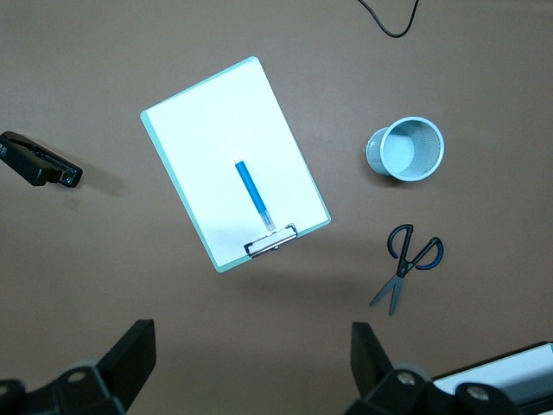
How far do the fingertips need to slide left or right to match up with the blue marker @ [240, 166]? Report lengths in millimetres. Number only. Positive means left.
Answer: 49
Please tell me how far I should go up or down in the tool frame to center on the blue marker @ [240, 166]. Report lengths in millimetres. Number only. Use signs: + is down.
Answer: -84
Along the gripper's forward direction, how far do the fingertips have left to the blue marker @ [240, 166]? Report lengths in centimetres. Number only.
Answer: 41.2
